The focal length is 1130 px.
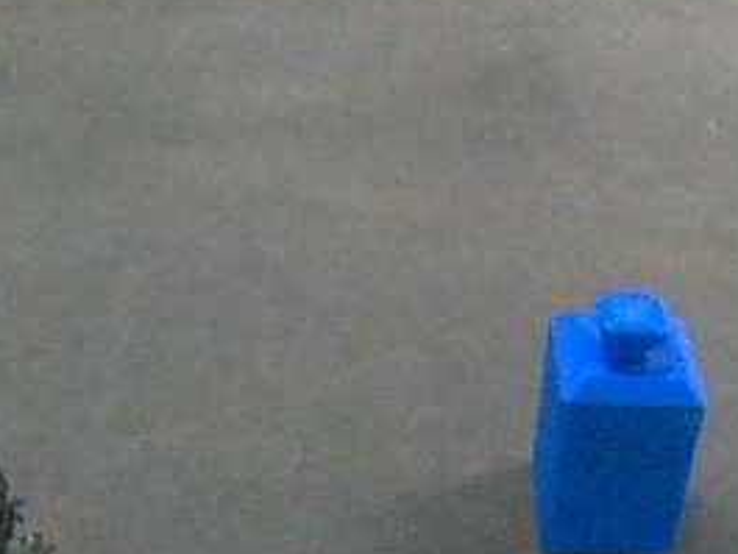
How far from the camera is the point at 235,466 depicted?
0.423 meters

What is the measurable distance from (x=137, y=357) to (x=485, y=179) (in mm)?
233

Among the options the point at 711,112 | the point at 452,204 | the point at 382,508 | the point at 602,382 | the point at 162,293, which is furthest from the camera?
the point at 711,112

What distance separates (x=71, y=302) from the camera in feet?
1.686

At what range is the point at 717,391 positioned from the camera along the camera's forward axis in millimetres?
463

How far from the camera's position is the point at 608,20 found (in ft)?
2.800

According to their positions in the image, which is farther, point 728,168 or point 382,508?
point 728,168

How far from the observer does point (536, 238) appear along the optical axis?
570 mm

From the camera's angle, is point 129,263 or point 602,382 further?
point 129,263

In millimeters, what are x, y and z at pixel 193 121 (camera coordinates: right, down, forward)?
(-105, -94, 682)

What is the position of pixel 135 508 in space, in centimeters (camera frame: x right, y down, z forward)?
(-8.3, 8.2, 40.4)

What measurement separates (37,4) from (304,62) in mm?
234

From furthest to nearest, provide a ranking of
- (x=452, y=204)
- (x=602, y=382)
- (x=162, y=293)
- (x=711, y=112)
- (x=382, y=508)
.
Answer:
(x=711, y=112), (x=452, y=204), (x=162, y=293), (x=382, y=508), (x=602, y=382)

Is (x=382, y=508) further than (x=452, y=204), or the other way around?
(x=452, y=204)

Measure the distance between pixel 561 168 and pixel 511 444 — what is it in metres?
0.246

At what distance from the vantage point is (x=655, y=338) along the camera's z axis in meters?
0.349

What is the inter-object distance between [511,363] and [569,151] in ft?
0.711

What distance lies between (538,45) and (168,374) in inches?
17.39

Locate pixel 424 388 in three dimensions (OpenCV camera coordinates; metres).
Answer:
(0.023, 0.046, 0.463)

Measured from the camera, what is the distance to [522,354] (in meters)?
0.483

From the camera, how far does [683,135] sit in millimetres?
680

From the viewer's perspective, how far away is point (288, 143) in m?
0.661

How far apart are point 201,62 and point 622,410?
19.33 inches
